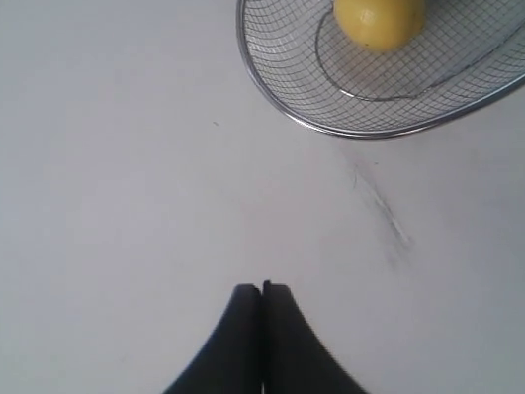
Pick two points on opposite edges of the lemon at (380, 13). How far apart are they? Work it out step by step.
Physical size ≈ 6.4 cm
Edge pixels: (333, 13), (424, 13)
Size in pixels = 424 - 333 = 91 px
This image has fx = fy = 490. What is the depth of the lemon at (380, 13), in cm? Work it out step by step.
Depth = focal length · physical size / size in pixels = 490 · 6.4 / 91 = 34.5 cm
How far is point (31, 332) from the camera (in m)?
0.42
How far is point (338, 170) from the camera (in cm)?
38.0
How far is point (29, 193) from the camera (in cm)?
44.9
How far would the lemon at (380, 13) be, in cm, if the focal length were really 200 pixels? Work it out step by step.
Depth = focal length · physical size / size in pixels = 200 · 6.4 / 91 = 14.1 cm
